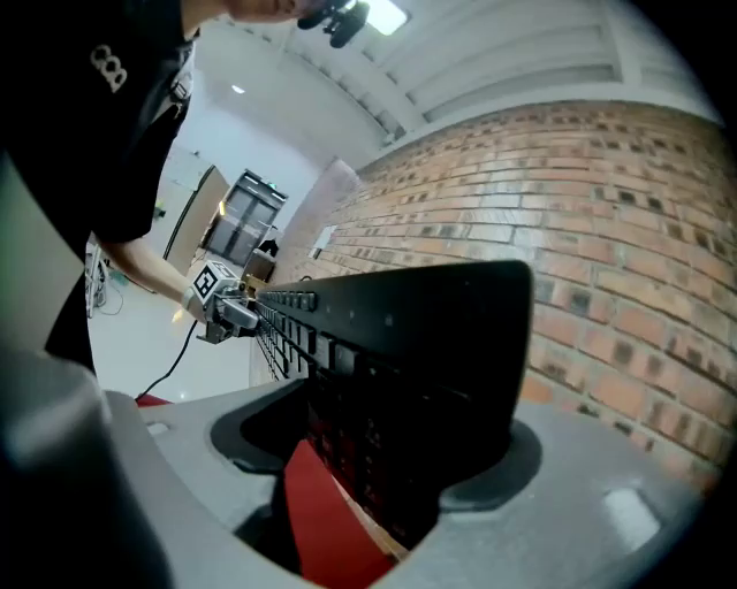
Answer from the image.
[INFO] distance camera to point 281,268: 7.5 feet
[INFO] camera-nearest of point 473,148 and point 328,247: point 473,148
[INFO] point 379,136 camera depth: 4.6 feet
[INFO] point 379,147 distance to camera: 4.8 feet
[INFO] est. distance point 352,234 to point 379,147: 4.1 feet
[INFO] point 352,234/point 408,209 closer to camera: point 408,209
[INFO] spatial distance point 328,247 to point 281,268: 4.7 feet
